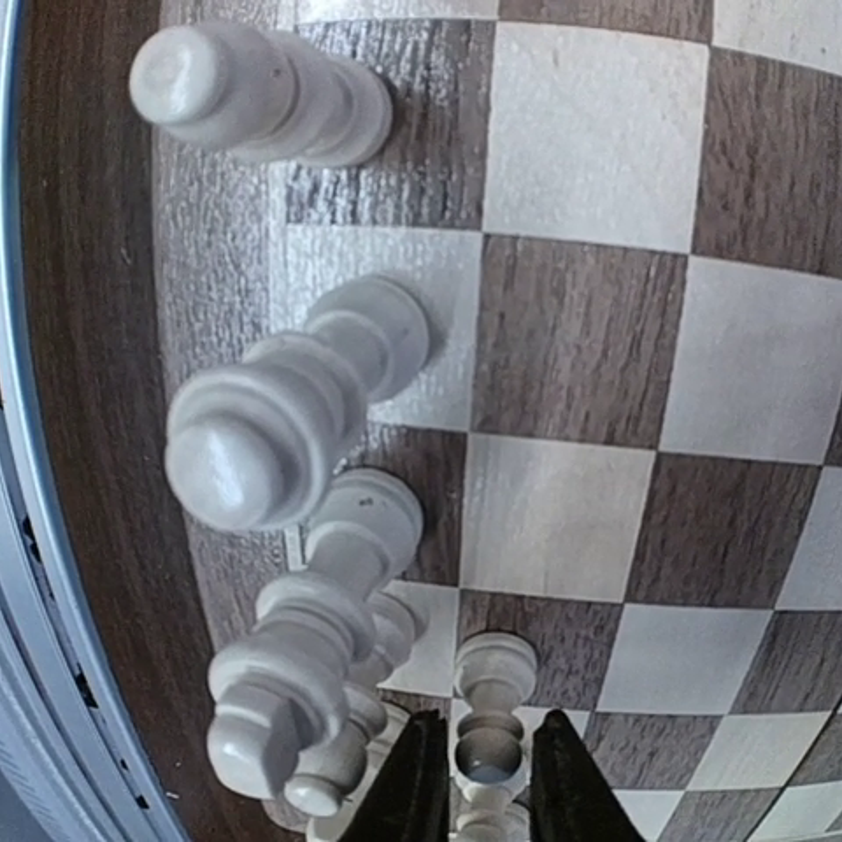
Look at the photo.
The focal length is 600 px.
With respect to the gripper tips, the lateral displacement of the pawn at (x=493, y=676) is 0.001 m to the right.
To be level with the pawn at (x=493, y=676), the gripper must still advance 0.012 m.
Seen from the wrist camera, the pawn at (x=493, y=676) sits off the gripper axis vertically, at 0.003 m up.
